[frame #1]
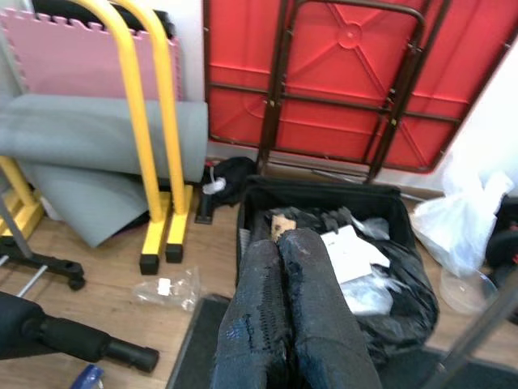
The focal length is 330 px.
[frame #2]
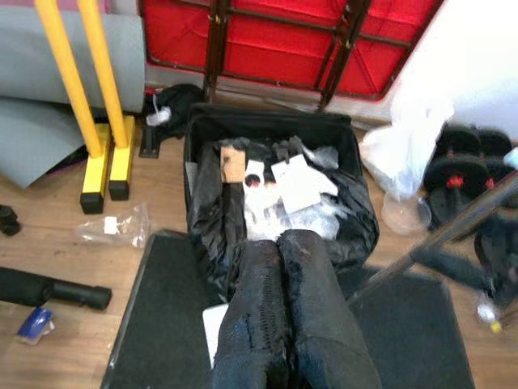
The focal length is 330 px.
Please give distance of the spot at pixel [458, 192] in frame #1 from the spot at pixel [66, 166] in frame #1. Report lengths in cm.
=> around 127.7 cm
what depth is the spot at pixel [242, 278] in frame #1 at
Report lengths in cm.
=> around 8.3 cm
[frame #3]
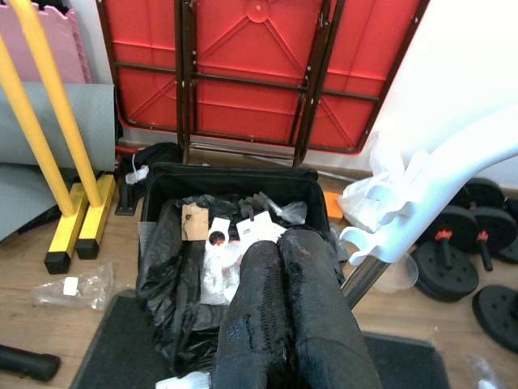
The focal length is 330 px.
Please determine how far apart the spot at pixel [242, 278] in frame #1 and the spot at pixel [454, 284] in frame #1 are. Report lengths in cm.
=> around 124.6 cm
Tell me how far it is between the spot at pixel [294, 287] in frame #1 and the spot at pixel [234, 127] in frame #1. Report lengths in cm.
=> around 111.8 cm
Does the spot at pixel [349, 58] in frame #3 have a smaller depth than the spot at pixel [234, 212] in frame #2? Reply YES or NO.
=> NO
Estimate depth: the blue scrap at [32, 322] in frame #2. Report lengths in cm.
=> around 75.0 cm
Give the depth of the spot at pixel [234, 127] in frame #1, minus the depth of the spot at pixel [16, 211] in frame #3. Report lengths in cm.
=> 23.7 cm
